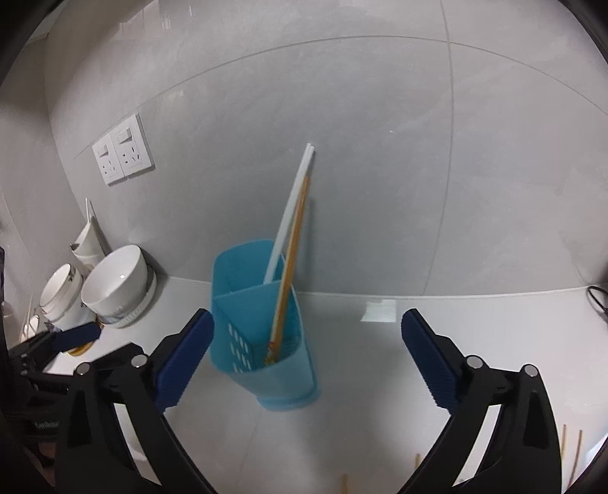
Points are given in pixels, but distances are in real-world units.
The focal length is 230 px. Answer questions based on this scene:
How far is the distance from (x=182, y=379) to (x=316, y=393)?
19.7 cm

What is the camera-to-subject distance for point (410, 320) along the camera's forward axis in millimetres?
98

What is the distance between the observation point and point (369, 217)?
253mm

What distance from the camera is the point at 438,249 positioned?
25.7 centimetres

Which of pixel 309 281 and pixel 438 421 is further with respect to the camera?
pixel 309 281

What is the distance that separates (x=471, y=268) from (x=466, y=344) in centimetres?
10.2

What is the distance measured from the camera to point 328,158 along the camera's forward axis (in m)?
0.221

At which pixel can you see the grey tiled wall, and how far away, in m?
(379,152), 0.205 m

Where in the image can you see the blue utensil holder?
(262, 365)

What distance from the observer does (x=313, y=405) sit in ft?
0.718

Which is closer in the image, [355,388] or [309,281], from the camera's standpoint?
[355,388]

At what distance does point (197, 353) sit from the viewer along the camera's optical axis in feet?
0.285

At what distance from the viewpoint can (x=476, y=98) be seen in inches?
5.60

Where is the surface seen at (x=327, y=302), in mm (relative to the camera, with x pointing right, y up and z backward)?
(25, -80, -336)

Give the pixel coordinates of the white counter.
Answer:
[475,323]

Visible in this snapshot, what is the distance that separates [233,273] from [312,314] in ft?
0.419

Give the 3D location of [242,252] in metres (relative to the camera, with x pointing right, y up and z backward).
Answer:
(-0.078, -0.007, -0.264)

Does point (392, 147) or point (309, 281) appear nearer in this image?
point (392, 147)

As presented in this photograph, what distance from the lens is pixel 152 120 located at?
0.725 feet

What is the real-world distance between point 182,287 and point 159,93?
1.124ft
